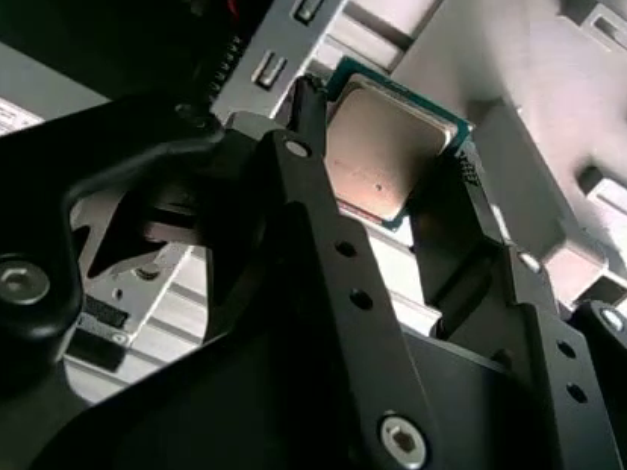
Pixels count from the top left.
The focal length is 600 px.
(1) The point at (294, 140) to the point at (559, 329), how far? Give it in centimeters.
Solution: 5.9 cm.
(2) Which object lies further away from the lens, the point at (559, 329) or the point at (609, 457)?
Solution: The point at (559, 329).
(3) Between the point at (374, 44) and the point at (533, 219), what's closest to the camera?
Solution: The point at (533, 219).
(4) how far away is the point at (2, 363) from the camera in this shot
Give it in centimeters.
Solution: 6.4 cm.
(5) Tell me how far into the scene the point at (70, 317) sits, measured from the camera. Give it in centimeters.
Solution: 6.8 cm.
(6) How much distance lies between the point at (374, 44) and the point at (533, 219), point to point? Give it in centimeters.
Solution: 14.1 cm.
